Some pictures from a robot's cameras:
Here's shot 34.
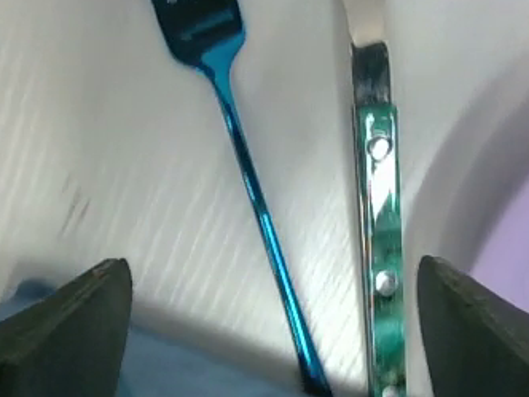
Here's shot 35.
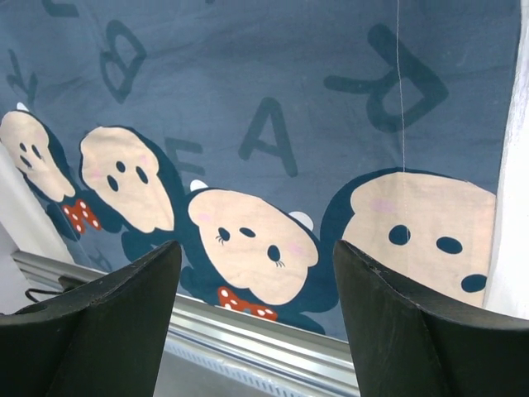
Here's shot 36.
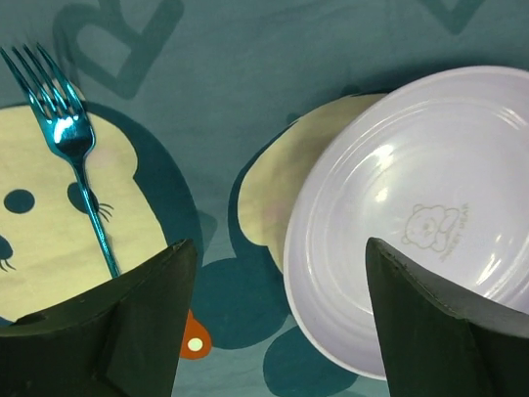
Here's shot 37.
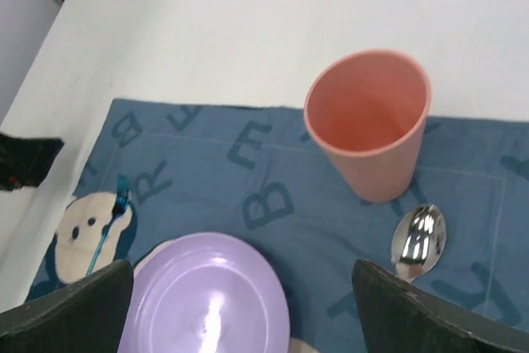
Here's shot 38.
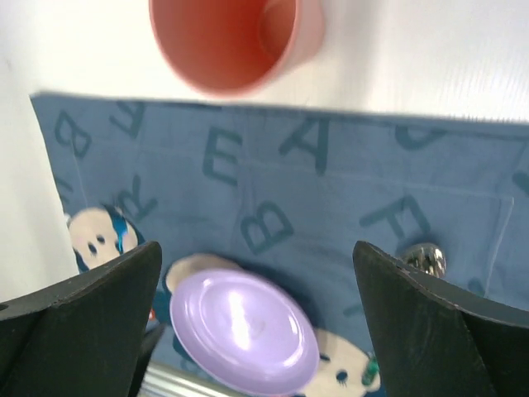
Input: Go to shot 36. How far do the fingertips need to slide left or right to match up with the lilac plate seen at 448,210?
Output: right 10.6 cm
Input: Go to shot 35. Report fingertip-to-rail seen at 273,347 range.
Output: ~29.7 cm
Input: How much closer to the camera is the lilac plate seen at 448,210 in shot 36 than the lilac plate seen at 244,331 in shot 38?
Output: 18.9 cm
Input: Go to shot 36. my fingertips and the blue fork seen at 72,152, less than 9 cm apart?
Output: nope
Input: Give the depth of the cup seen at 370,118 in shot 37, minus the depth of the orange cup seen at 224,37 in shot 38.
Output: 10.1 cm
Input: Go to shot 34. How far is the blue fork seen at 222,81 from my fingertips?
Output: ~6.4 cm
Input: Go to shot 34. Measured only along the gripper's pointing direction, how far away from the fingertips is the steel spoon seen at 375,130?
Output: ~5.4 cm
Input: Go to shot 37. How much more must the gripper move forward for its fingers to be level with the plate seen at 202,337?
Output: ~7.0 cm
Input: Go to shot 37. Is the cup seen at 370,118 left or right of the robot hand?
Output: right
